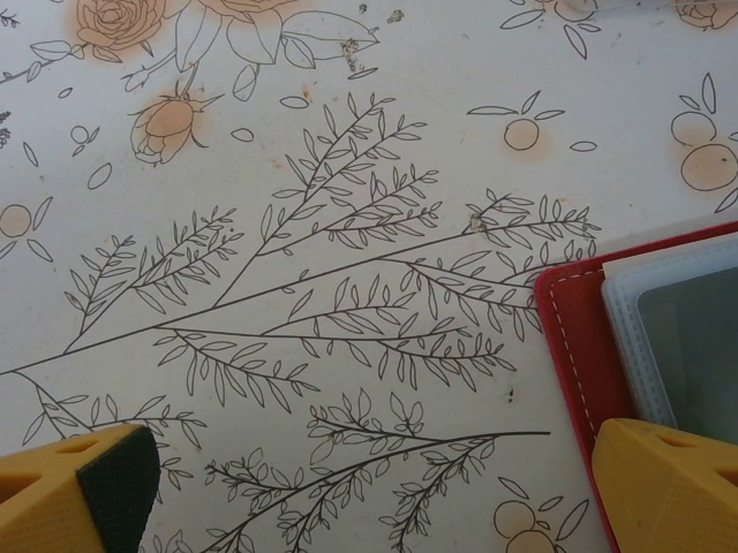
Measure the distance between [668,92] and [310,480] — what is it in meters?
0.12

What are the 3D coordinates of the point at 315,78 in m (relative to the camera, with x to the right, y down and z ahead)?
(-0.013, -0.051, 0.117)

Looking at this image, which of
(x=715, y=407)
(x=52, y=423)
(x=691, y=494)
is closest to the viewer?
(x=691, y=494)

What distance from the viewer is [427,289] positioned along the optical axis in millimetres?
107

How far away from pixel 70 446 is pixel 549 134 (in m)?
0.12

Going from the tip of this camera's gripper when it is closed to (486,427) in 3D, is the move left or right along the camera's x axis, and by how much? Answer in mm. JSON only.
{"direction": "right", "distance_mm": 25}

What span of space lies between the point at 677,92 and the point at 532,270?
5.6 centimetres

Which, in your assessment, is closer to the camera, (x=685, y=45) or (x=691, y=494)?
(x=691, y=494)

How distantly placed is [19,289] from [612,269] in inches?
5.76

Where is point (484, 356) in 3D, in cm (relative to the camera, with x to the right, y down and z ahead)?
(2.7, 1.8, 10.3)

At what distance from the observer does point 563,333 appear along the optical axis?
100mm

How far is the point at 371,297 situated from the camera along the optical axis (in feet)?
0.35

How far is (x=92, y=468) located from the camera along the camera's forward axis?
7.4 centimetres

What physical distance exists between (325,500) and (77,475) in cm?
5.2

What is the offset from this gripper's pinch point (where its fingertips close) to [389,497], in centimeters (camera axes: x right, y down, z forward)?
(0.4, 1.4, 0.7)

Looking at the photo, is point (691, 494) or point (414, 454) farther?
point (414, 454)

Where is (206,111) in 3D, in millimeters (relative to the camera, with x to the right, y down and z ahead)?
(-41, -44, 119)

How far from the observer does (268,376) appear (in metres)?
0.11

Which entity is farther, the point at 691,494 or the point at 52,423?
the point at 52,423

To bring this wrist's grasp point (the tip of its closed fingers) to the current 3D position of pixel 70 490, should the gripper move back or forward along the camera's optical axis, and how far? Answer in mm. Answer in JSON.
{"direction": "back", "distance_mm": 24}

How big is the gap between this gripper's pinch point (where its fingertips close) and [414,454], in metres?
0.01

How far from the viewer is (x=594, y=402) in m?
0.10

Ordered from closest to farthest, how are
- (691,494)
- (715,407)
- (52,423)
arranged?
(691,494)
(715,407)
(52,423)

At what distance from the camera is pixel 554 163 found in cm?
10.8

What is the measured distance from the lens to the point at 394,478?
0.333ft

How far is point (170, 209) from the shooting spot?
0.12 meters
